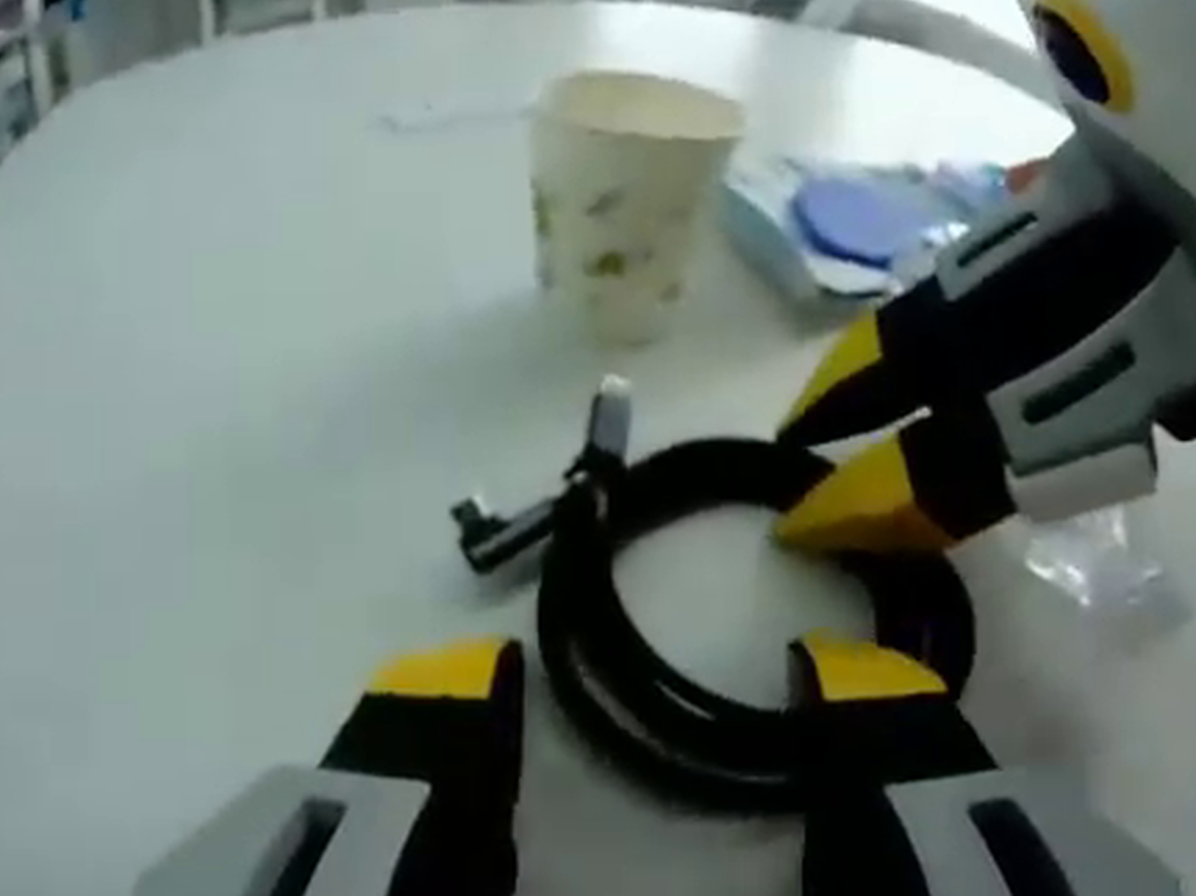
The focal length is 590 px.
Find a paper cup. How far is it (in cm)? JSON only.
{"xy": [631, 148], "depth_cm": 14.7}
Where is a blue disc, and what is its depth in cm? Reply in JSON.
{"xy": [844, 217], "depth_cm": 28.5}
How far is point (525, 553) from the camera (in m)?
0.14
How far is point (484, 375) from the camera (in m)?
0.18
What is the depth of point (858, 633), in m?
0.14
